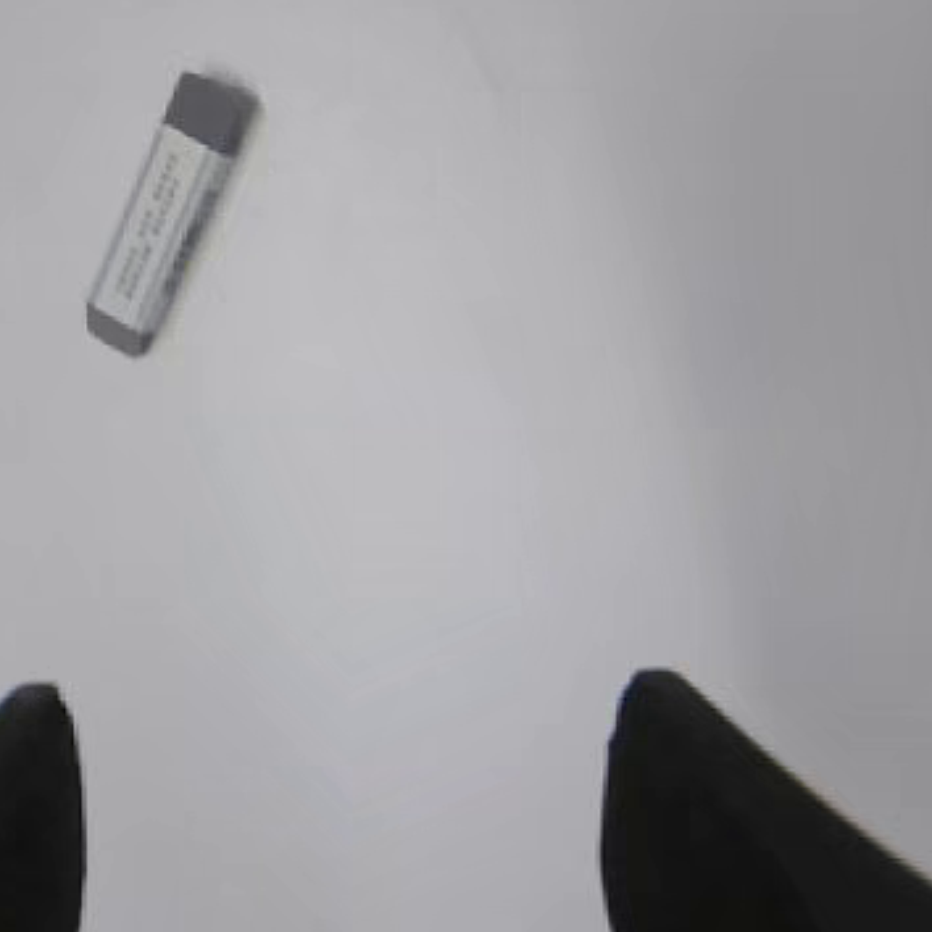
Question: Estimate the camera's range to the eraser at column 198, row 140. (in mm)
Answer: The eraser at column 198, row 140 sits 270 millimeters from the camera.

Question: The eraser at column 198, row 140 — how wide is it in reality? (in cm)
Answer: The true width of the eraser at column 198, row 140 is 1.7 centimeters.

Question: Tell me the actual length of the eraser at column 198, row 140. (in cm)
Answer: The estimated length of the eraser at column 198, row 140 is 6.1 centimeters.

